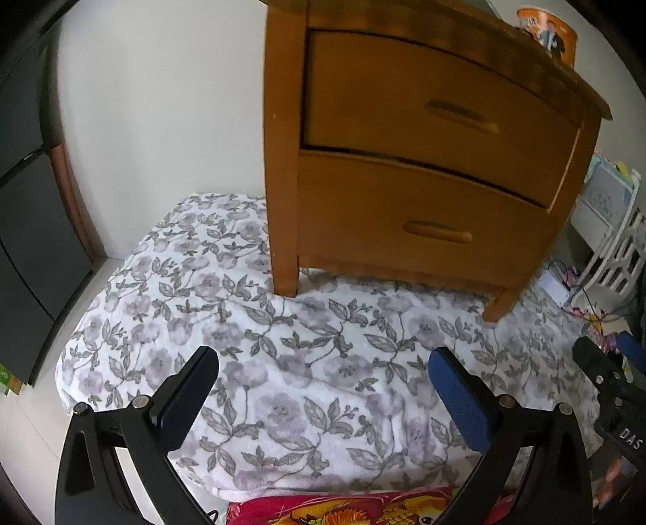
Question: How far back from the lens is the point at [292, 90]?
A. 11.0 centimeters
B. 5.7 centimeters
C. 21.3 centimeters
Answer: C

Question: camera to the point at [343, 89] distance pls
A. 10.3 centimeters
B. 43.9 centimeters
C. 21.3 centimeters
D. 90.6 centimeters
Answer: C

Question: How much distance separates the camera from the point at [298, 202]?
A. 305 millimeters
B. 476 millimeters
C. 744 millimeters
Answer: A

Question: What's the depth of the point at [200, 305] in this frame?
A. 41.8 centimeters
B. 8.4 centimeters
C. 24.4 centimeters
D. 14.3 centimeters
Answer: A

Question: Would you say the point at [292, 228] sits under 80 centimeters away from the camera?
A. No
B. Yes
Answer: B

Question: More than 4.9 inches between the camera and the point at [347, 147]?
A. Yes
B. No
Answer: A

